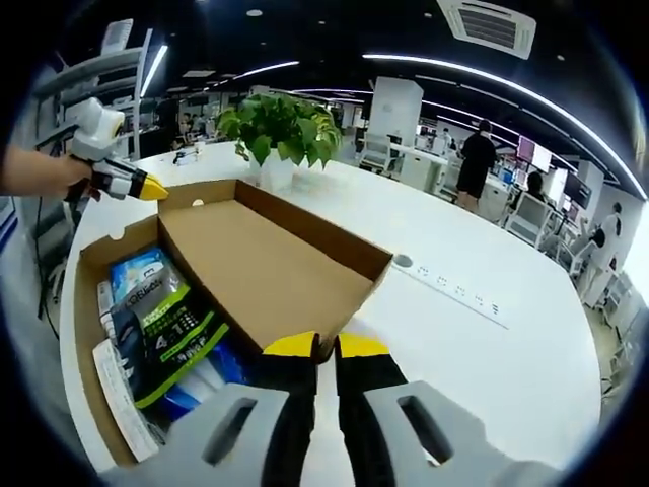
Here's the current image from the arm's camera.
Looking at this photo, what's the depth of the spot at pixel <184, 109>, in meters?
4.373 m
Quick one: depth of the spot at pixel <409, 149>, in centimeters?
296.5 cm
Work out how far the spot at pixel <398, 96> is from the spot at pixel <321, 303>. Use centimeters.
581.9 cm
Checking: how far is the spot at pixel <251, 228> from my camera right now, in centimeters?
26.9 cm
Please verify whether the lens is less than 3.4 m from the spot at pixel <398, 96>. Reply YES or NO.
NO
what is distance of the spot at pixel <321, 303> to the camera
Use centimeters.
17.6 cm
